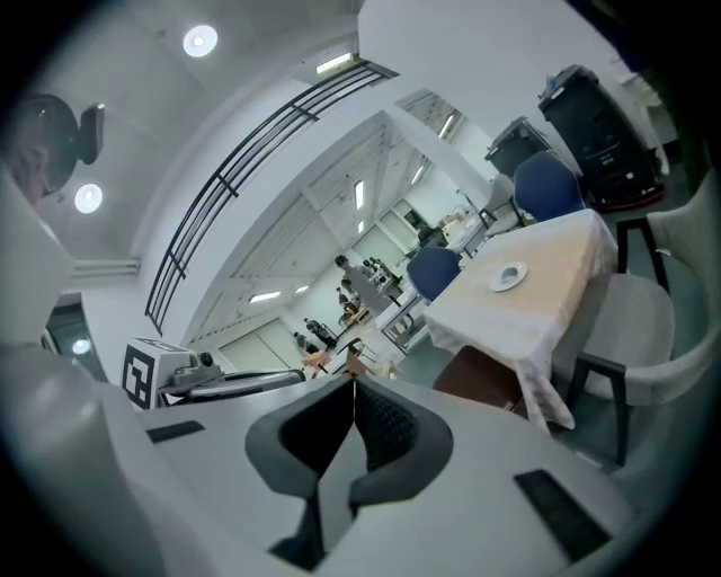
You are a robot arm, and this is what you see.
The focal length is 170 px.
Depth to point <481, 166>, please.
3564 millimetres.

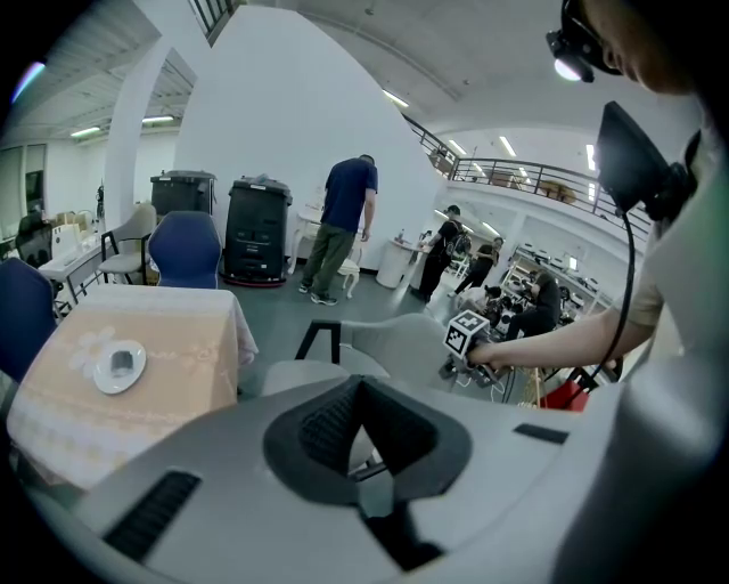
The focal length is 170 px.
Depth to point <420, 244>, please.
2965 millimetres.

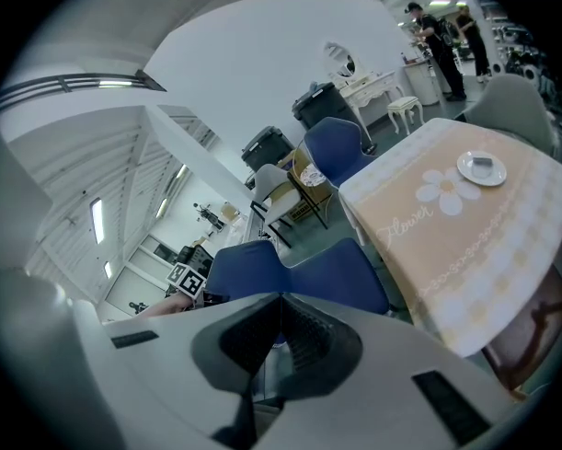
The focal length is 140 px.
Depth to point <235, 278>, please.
488 millimetres.

